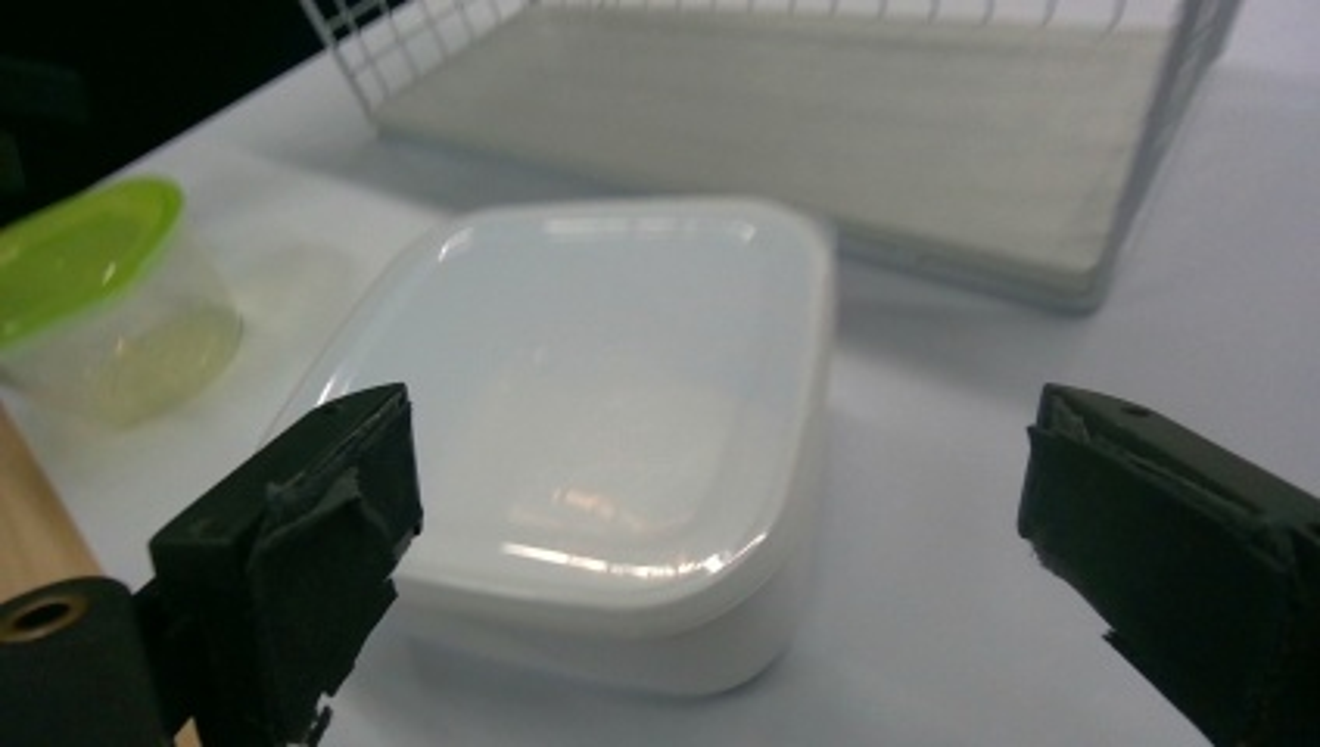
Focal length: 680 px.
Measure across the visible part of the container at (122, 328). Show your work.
Actual span ≈ 9.6 cm
Edge pixels: (55, 208), (149, 411)
Apparent span = √((149 - 55)² + (411 - 208)²) = 224 px
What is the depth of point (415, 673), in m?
0.183
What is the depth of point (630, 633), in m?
0.120
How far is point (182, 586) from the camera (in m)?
0.058
